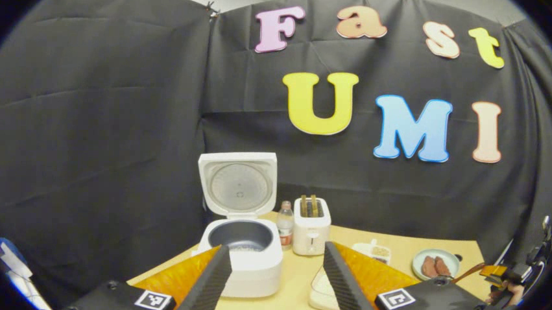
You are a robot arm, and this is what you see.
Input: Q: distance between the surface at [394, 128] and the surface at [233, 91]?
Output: Somewhere around 87.9 cm.
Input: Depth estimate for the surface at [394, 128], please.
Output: Its depth is about 79.0 cm.
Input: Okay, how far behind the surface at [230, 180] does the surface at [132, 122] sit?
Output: 12.2 cm more distance.
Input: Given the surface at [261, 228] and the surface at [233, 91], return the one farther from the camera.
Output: I think the surface at [233, 91].
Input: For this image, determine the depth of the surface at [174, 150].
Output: 104.1 cm or so.
